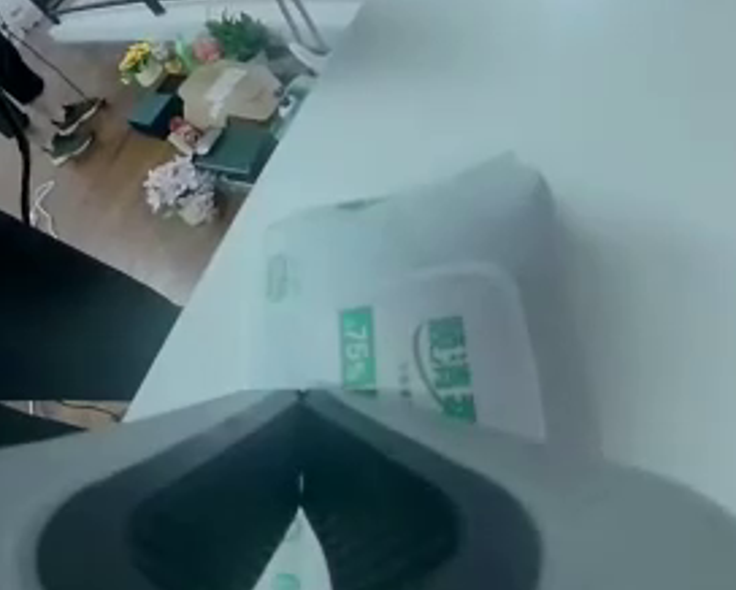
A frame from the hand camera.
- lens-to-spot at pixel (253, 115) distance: 122 centimeters
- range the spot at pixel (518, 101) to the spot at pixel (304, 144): 13 centimeters
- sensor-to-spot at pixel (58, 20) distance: 232 centimeters
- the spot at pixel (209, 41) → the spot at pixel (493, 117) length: 158 centimeters
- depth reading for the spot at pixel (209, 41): 131 centimeters
